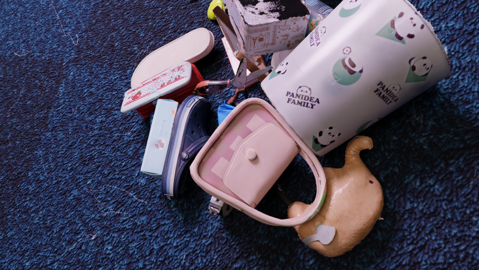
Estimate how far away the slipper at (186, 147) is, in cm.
77.6
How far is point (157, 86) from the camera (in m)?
0.793
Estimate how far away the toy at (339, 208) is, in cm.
62.8
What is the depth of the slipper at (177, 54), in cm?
90.4
